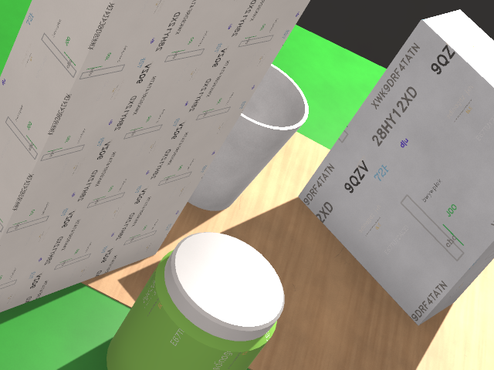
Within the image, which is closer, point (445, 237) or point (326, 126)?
point (445, 237)

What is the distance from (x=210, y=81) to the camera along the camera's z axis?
0.72m

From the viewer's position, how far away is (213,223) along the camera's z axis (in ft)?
3.09

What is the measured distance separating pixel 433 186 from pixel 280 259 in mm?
141

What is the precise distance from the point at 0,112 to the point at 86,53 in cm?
9.2

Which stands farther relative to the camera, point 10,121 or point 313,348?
point 313,348

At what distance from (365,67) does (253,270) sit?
1.756 feet

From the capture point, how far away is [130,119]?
68.9 cm

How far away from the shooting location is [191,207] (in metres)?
0.94

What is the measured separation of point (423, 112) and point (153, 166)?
0.850 feet

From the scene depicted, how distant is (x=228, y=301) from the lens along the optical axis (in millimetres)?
718

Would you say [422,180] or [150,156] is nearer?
[150,156]

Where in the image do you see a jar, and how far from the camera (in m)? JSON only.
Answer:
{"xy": [201, 309], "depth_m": 0.703}

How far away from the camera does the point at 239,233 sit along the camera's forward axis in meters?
0.95

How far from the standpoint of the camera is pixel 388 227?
3.152ft

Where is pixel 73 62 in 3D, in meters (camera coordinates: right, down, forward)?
(-0.094, -0.067, 0.610)

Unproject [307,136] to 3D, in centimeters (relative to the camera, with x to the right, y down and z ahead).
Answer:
(5.9, -4.7, 109.3)

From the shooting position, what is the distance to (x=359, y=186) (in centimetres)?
97.0
